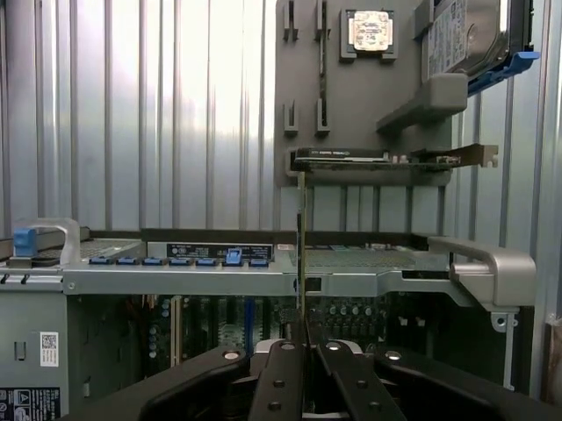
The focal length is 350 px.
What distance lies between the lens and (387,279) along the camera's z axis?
25.9cm

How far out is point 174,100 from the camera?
0.402 m

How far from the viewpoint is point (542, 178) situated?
42.0 cm

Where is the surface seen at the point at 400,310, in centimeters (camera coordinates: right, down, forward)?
(13.9, 11.1, 39.8)

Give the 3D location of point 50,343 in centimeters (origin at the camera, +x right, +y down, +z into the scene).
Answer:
(-16.6, 9.3, 24.7)

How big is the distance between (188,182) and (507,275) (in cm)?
32.6

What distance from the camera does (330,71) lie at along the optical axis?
1.301ft

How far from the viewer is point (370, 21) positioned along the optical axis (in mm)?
382

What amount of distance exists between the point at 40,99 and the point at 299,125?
303 millimetres

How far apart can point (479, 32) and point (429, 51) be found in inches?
3.57

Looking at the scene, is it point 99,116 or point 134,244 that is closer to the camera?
point 134,244

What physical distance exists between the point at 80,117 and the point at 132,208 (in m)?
0.122

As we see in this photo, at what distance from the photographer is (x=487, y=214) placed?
0.419m

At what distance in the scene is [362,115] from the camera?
400mm

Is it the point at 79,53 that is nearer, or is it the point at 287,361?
the point at 287,361

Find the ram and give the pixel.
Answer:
(302, 246)

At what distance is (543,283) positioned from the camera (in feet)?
1.393

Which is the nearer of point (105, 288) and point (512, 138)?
point (105, 288)
